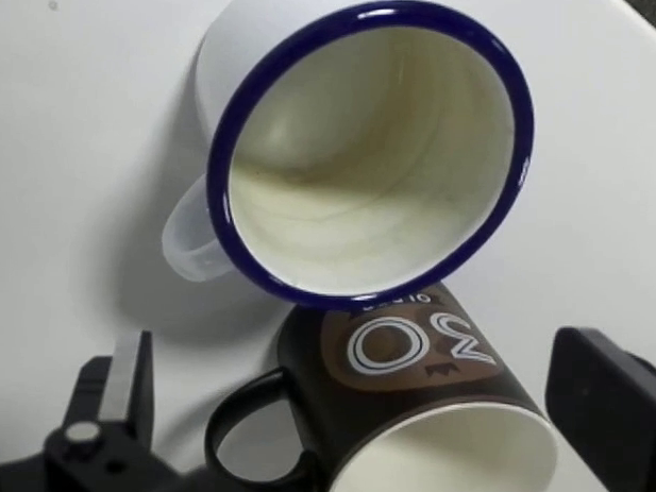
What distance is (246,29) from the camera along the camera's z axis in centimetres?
21.8

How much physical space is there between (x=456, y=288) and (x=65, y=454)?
26.2 cm

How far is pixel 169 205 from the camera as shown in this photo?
0.28 m

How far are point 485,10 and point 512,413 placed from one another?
0.476ft

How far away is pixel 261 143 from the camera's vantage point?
275 millimetres

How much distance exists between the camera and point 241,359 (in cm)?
33.5

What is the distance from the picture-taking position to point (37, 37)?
0.23m

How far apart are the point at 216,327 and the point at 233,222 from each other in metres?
0.13

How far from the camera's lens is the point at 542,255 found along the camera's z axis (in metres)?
0.35

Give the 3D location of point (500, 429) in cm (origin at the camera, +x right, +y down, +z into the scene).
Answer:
(6.2, 6.9, 28.3)

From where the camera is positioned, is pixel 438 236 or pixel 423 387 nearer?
pixel 438 236

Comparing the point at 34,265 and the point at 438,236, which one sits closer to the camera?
the point at 438,236

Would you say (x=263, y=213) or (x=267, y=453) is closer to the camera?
(x=263, y=213)

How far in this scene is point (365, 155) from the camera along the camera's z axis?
28.2cm

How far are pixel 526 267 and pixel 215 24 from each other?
0.19 metres

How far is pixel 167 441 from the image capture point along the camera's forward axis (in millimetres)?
351

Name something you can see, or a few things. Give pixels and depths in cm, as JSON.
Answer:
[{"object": "dark mug", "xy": [315, 406], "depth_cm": 28.4}]

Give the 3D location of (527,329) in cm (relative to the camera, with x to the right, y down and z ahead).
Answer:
(9.5, 4.1, 37.5)
